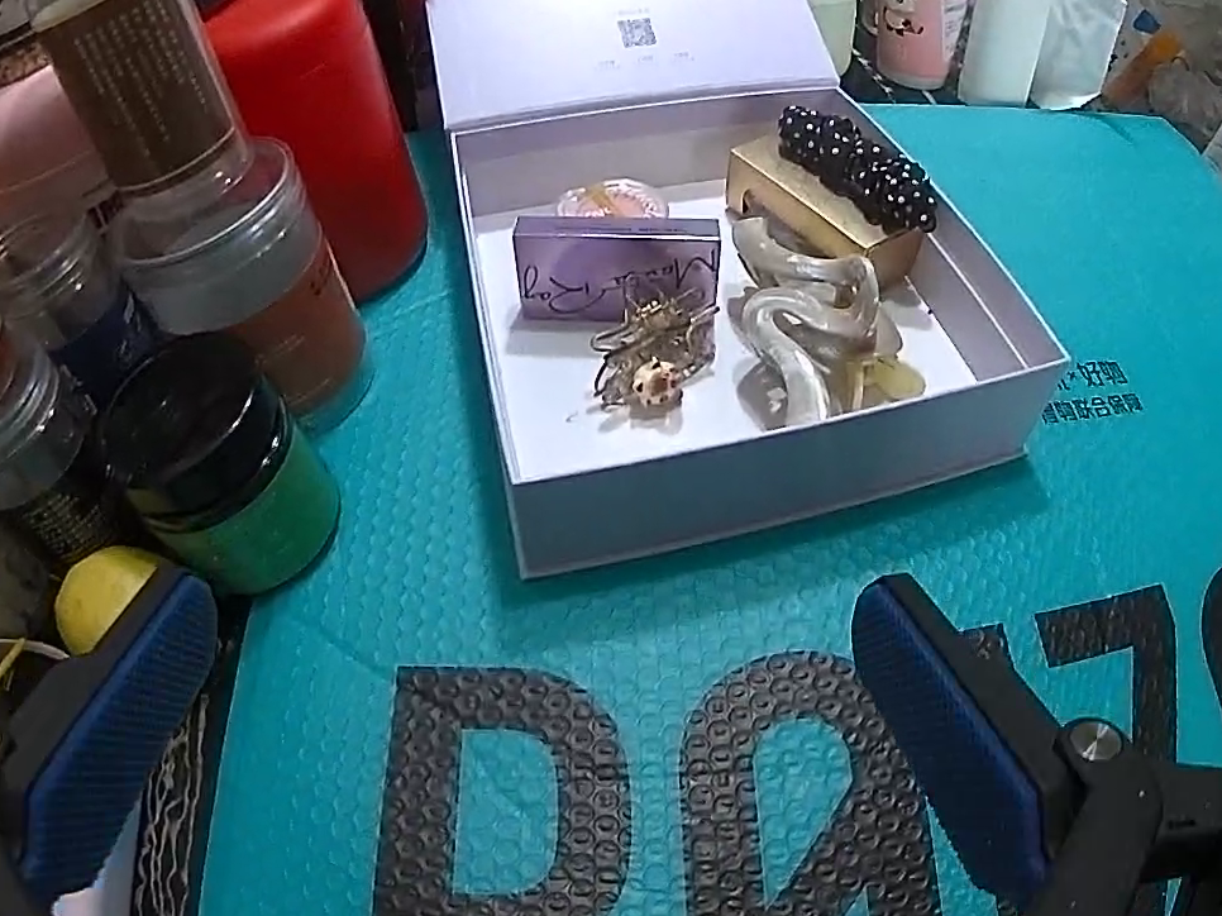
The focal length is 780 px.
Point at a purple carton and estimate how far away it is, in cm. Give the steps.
Pixel: (576, 267)
Edges: (518, 268), (719, 273)
Span in pixels = sqrt((719 - 518)^2 + (273 - 268)^2) = 201 px
Actual span: about 8.8 cm
Depth = focal length * actual span / span in pixels = 780 * 8.8 / 201 = 34.1 cm
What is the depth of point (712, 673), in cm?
24.3
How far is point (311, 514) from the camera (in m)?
0.277
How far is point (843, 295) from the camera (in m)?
0.302
